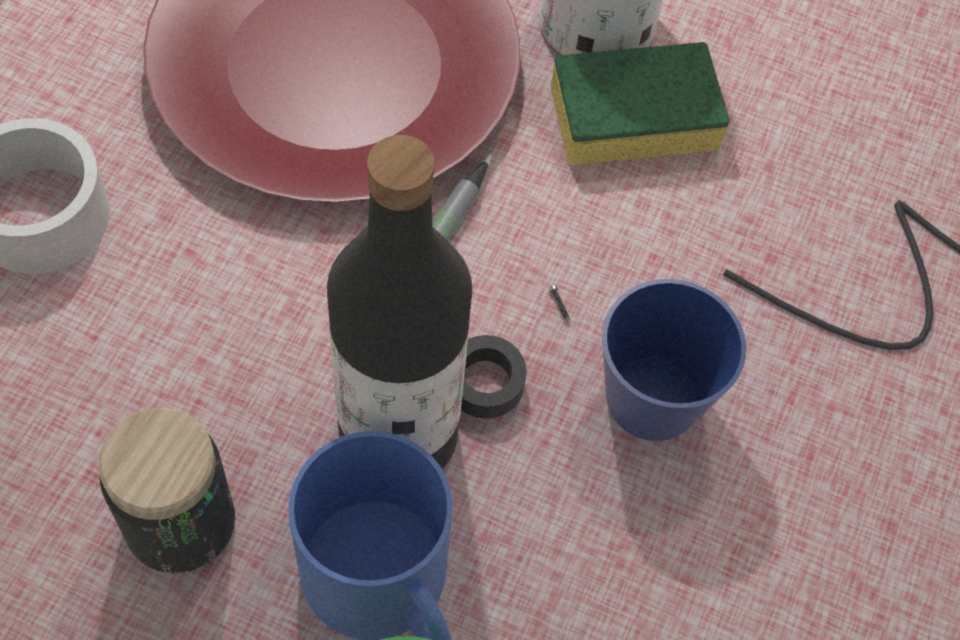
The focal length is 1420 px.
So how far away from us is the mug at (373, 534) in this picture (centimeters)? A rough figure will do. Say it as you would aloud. Eighty-six centimetres
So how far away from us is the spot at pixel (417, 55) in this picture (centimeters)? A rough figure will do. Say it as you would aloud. One hundred four centimetres
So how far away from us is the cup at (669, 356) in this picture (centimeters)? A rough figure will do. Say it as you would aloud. Ninety-three centimetres
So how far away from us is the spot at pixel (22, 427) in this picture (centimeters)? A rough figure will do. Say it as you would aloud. Eighty-nine centimetres
